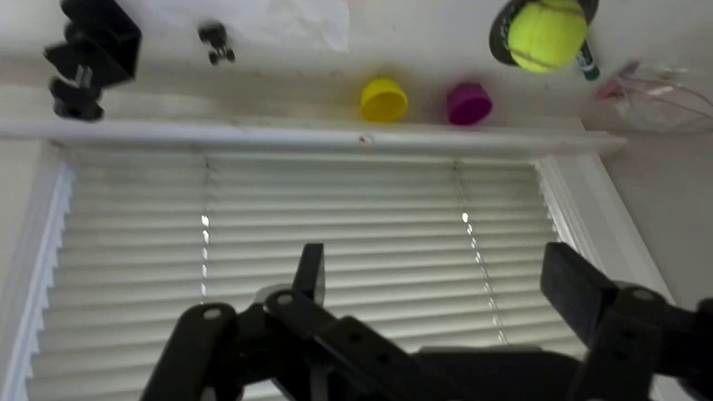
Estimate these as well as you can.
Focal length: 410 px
The surface at (684, 106) and the yellow cup at (384, 100): which of them is farther from the lens?

the surface at (684, 106)

What distance is there between the purple cup at (469, 104) and the surface at (198, 322)?

0.506m

Compare the surface at (546, 117) with the purple cup at (469, 104): which one is closer to the camera?

the purple cup at (469, 104)

Is it the case that the surface at (198, 322) is closer to the camera than the surface at (476, 235)?

yes

Is the surface at (248, 89) farther from the camera than the surface at (284, 310), or is it the other way around?

the surface at (248, 89)

What's the depth of the surface at (390, 301) in this frame?

0.481m

How far apart, point to point, are the yellow cup at (384, 100) and the surface at (248, 89)?

0.169m

